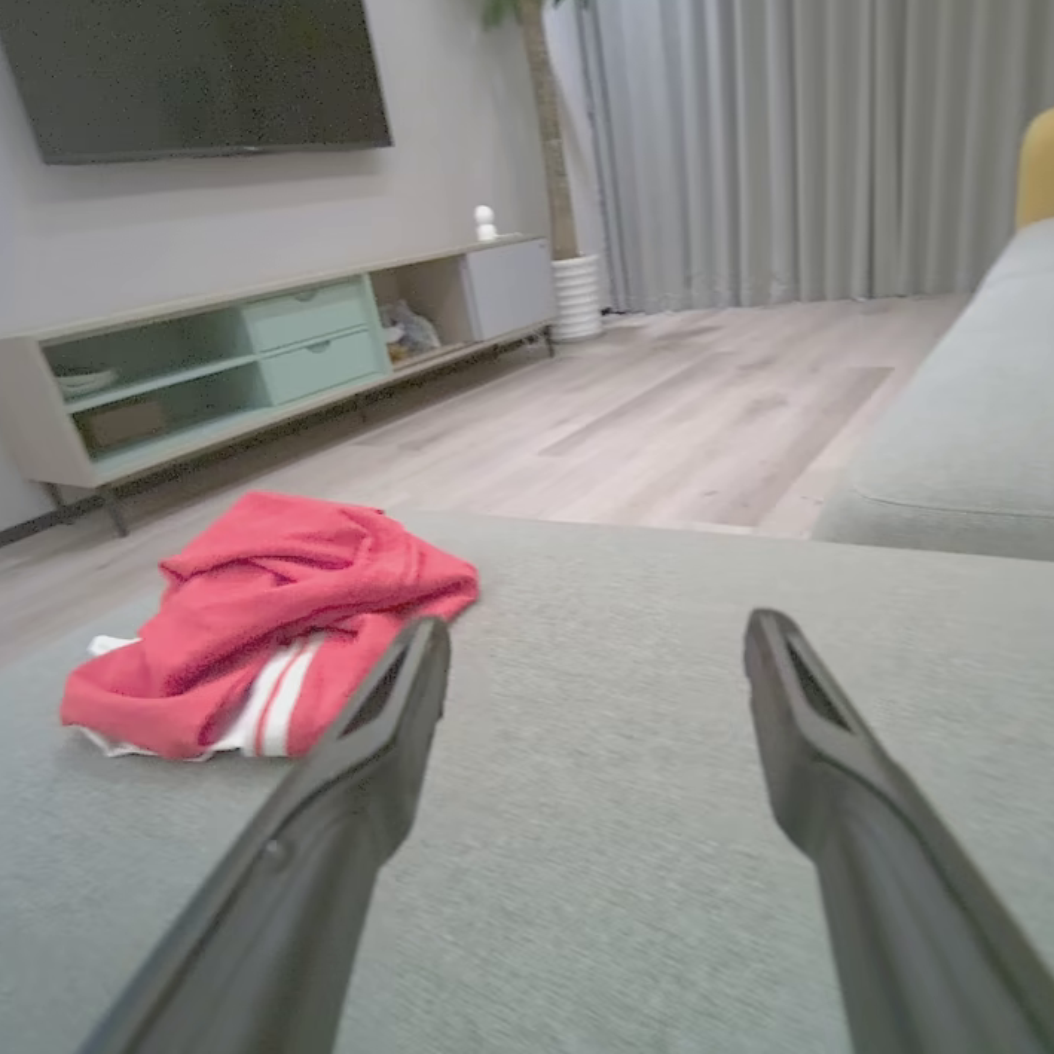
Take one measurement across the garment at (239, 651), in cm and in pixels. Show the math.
Actual span ≈ 17.0 cm
Edge pixels: (134, 745), (388, 519)
Span in pixels = √((388 - 134)² + (745 - 519)²) = 340 px
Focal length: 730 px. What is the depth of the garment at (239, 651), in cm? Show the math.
Distance = focal length × actual span / span in pixels = 730 × 17.0 / 340 = 36.5 cm
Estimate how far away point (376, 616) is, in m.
0.361
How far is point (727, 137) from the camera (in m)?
3.375
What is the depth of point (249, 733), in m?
0.299
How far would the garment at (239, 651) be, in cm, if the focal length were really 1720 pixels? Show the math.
Distance = focal length × actual span / span in pixels = 1720 × 17.0 / 340 = 86.0 cm
